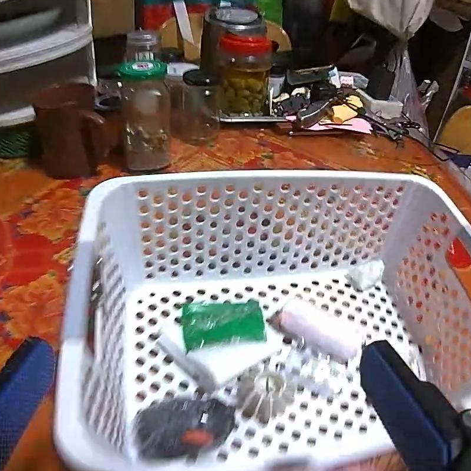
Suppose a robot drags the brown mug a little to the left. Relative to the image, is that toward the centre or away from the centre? Away from the centre.
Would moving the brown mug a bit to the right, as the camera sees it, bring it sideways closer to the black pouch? Yes.
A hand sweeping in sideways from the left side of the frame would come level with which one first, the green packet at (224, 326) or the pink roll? The green packet.
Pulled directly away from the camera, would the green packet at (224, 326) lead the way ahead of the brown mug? No.
